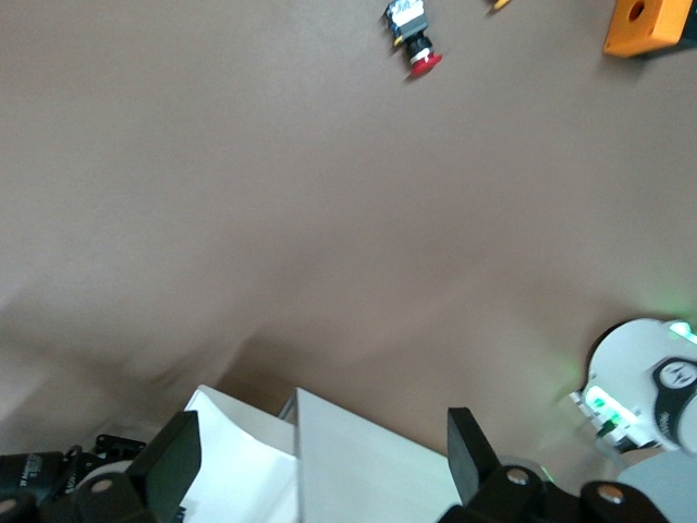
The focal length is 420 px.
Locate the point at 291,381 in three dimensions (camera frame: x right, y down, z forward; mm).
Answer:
(-82, 164, 582)

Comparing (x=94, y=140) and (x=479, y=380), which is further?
(x=479, y=380)

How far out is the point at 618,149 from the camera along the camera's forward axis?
0.56m

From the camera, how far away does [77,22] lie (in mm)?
436

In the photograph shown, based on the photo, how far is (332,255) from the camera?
1.782 ft

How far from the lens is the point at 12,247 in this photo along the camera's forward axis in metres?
0.49

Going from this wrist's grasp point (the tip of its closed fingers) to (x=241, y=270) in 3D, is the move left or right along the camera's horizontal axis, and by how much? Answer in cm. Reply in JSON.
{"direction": "left", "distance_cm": 12.8}

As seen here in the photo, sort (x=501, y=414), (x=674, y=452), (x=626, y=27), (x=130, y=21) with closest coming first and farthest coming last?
(x=130, y=21)
(x=626, y=27)
(x=674, y=452)
(x=501, y=414)

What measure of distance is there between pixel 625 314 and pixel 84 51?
2.572 ft

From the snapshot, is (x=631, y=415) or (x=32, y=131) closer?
(x=32, y=131)

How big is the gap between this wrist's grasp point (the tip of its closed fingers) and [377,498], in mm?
345

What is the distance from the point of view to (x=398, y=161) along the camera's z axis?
52.3 cm

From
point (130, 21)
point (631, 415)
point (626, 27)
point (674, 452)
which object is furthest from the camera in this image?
point (631, 415)

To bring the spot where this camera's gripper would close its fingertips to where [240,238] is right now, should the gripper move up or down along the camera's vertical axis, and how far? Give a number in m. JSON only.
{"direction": "up", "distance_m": 0.091}

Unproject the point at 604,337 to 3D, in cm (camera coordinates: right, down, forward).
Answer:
(38.7, 11.3, 63.6)

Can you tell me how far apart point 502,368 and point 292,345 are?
31.4 centimetres

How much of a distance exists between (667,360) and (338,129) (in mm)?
530

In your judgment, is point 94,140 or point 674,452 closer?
point 94,140

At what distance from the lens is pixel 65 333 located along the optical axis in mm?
521

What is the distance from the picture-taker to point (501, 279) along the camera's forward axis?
1.923ft

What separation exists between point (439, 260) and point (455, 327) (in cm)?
10.3

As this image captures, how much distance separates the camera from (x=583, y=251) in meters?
0.59

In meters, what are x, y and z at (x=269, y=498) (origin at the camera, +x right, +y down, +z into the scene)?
(-0.103, 0.297, 0.528)

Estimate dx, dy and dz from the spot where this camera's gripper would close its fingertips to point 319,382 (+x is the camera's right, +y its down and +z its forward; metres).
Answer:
(-0.033, 0.108, 0.425)

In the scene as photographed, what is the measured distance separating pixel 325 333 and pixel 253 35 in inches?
14.61

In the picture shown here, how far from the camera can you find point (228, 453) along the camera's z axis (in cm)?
50.1

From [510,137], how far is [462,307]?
0.23m
